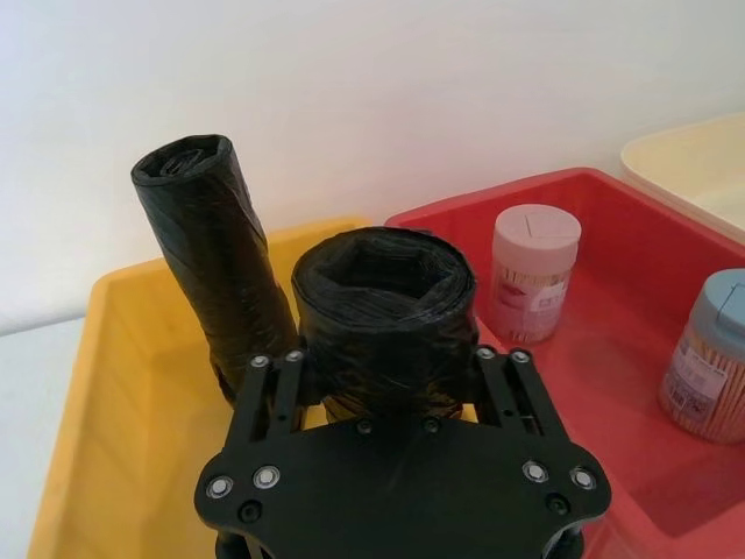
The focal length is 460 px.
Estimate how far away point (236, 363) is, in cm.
23.3
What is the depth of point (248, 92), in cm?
29.8
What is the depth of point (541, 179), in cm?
36.8
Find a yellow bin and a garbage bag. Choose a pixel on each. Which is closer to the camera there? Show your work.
Yellow bin: pixel (146, 418), depth ≈ 27.7 cm
Garbage bag: pixel (190, 185), depth ≈ 17.6 cm
Compare the depths: 17.6 < 27.7
Closer to the camera: garbage bag
